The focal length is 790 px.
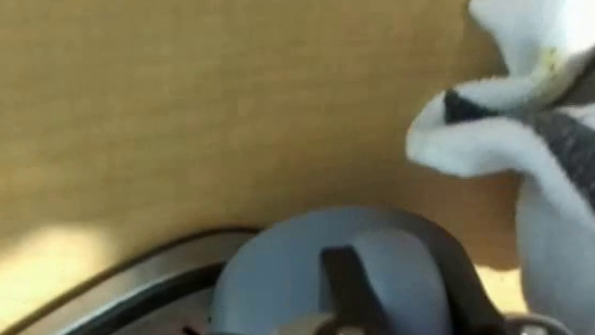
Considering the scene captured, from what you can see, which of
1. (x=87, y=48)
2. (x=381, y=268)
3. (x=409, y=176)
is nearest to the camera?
(x=381, y=268)

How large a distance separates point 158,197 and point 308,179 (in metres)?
0.05

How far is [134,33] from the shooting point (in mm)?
209

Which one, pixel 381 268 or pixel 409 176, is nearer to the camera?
pixel 381 268

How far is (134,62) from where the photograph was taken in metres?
0.21

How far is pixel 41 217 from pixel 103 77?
5.1cm

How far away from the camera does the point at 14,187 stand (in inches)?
8.95

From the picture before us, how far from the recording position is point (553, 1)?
200mm

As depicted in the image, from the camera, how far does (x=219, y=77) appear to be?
0.22 m

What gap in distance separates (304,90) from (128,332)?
9.4cm

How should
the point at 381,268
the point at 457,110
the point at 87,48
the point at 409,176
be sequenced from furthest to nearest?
the point at 409,176, the point at 457,110, the point at 87,48, the point at 381,268

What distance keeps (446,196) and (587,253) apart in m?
0.07

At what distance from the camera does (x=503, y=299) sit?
29.7 cm

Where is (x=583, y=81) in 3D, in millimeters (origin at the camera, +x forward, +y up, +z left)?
(212, 22, -73)

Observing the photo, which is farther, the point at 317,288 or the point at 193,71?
the point at 193,71

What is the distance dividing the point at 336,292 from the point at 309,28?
9.4 cm

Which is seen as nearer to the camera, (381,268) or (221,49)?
(381,268)

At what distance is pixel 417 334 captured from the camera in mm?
147

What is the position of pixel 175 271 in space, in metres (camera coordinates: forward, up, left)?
(0.242, -0.032, 0.038)

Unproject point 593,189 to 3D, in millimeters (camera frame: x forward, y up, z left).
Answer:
(175, -5, -63)

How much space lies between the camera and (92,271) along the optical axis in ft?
0.82

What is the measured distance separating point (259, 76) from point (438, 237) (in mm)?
76

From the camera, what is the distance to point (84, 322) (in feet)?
0.80
